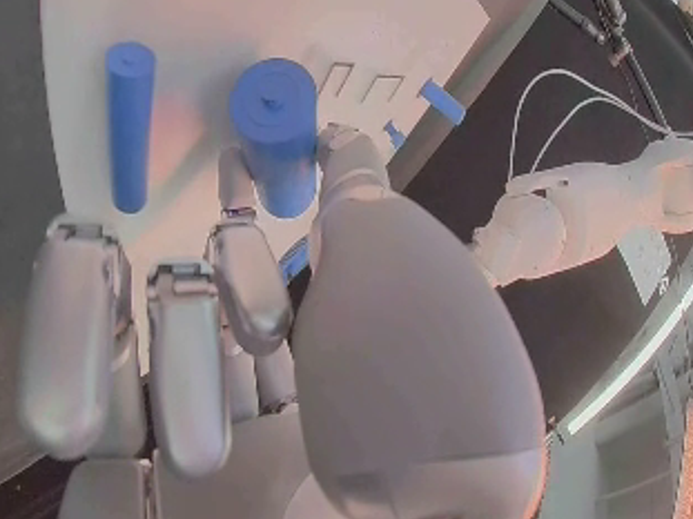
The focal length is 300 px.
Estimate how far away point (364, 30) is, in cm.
14.5
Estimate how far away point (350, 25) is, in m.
0.136
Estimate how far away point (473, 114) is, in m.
0.664
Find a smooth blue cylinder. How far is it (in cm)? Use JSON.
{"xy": [130, 67], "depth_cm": 6.7}
